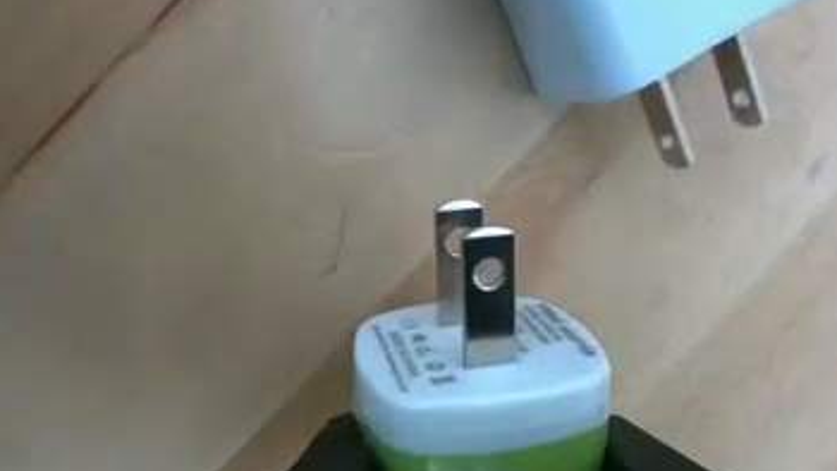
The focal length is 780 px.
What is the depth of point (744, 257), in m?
0.125
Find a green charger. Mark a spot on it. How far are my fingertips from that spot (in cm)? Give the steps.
Where the fingertips would meet: pixel (492, 445), depth ≈ 11.0 cm
Green charger: pixel (479, 364), depth ≈ 8.8 cm
Ahead = object depth - fingertip depth = 8.8 - 11.0 = -2.2 cm
Right of the fingertips ≈ -0.3 cm
Down from the fingertips ≈ -1.3 cm
Straight-line distance = sqrt(ahead^2 + right^2 + down^2) = sqrt((-2.2)^2 + (-0.3)^2 + (-1.3)^2) = 2.6 cm
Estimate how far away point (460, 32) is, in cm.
10.1
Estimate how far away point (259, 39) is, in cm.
9.4
